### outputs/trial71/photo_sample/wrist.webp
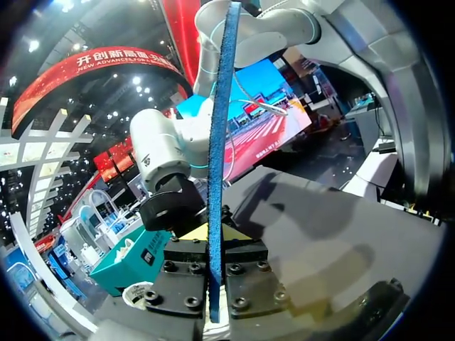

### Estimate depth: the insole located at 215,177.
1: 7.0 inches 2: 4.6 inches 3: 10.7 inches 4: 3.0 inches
4: 3.0 inches

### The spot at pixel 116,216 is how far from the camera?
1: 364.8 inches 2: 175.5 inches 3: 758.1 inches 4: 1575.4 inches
2: 175.5 inches

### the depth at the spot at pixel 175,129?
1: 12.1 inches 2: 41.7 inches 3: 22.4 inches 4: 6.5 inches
1: 12.1 inches

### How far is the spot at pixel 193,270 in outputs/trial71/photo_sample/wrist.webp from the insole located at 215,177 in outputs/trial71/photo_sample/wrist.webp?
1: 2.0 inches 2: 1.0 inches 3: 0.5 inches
1: 2.0 inches

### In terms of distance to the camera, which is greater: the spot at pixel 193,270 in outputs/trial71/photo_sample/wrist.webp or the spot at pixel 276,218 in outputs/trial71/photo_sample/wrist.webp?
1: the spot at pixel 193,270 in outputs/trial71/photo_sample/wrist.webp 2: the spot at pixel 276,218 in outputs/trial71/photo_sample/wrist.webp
2: the spot at pixel 276,218 in outputs/trial71/photo_sample/wrist.webp

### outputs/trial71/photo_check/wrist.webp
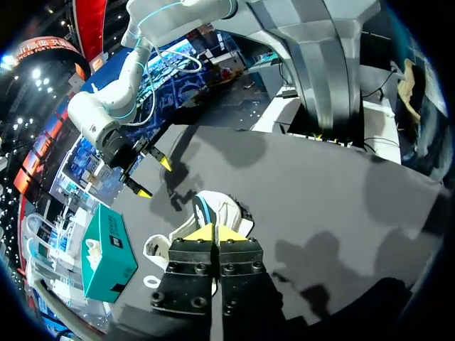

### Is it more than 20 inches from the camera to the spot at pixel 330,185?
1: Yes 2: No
2: No

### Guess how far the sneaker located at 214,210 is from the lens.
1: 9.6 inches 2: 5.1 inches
1: 9.6 inches

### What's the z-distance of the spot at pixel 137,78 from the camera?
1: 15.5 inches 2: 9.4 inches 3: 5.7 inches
1: 15.5 inches

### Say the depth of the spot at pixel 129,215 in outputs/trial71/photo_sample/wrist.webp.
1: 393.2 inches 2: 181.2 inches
2: 181.2 inches

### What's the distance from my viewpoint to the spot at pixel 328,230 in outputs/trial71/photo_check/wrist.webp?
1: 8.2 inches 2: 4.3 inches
1: 8.2 inches

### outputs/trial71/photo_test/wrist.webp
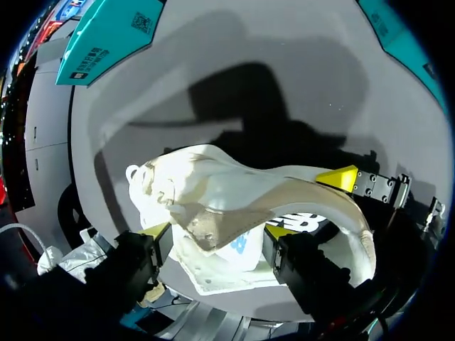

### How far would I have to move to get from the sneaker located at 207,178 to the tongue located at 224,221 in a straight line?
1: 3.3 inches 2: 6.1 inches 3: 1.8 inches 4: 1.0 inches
3: 1.8 inches

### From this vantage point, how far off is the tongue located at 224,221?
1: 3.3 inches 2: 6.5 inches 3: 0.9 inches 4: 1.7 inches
1: 3.3 inches

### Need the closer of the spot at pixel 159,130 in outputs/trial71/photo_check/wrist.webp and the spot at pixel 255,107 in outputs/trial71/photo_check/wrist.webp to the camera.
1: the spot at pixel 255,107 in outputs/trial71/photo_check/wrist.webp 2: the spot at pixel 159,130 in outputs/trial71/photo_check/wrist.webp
1: the spot at pixel 255,107 in outputs/trial71/photo_check/wrist.webp

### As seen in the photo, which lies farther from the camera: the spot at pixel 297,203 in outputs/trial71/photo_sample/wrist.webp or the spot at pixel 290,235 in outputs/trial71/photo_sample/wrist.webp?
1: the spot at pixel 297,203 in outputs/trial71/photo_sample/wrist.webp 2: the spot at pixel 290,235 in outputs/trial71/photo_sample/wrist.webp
1: the spot at pixel 297,203 in outputs/trial71/photo_sample/wrist.webp

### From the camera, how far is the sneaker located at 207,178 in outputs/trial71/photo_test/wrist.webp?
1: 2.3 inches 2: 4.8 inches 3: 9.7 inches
2: 4.8 inches

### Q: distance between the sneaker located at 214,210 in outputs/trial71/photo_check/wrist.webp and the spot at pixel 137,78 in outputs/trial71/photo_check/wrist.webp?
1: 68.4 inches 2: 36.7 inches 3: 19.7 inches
3: 19.7 inches

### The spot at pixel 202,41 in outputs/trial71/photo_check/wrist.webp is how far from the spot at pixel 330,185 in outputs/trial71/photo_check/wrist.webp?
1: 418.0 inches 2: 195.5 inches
2: 195.5 inches

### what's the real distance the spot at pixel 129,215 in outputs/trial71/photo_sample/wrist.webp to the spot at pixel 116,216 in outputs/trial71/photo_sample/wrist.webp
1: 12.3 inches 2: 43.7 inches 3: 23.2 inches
3: 23.2 inches

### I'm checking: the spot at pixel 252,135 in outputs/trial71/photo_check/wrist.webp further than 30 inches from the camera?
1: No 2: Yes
1: No

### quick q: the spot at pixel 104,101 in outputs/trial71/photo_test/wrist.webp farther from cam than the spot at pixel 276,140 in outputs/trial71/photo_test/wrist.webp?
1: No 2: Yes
2: Yes

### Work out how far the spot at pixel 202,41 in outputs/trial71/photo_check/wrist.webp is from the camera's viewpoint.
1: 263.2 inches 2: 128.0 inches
2: 128.0 inches

